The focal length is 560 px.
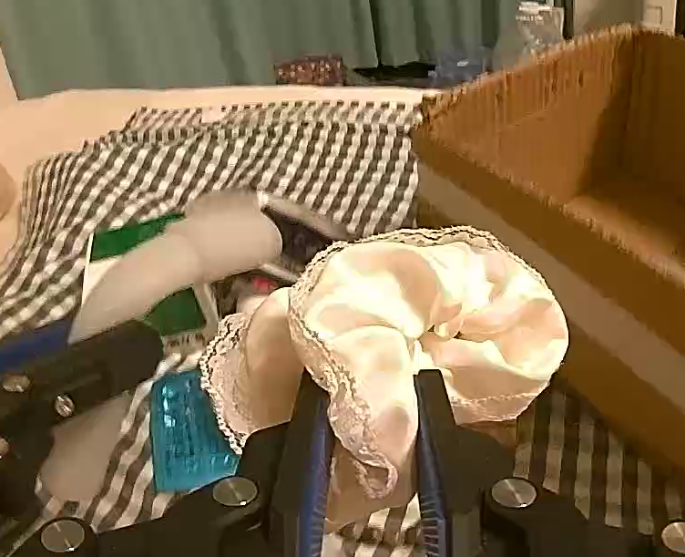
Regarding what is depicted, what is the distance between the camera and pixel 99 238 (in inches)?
15.84

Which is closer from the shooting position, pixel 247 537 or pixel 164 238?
pixel 247 537

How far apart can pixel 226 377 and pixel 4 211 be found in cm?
66.2

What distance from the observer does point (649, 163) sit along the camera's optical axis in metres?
0.427

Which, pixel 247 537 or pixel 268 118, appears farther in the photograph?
pixel 268 118

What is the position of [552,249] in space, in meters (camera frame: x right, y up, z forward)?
(0.100, 0.013, 0.256)

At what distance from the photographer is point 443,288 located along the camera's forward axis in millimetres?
120

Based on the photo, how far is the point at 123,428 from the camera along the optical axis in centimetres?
36.7

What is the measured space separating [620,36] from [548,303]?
34.7cm

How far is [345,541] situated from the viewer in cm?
29.0

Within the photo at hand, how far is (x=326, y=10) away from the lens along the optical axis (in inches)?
81.33

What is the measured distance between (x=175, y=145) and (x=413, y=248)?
524mm

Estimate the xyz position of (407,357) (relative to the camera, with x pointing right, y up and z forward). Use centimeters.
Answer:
(1.3, -1.6, 11.2)

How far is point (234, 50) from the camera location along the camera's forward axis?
1517 mm

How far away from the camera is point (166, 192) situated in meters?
0.570

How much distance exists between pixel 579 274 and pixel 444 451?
0.607 feet

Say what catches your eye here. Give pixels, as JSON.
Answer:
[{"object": "cream lace-edged satin scrunchie", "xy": [425, 321]}]

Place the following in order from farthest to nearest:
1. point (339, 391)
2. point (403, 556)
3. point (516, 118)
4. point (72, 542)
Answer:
1. point (516, 118)
2. point (403, 556)
3. point (339, 391)
4. point (72, 542)
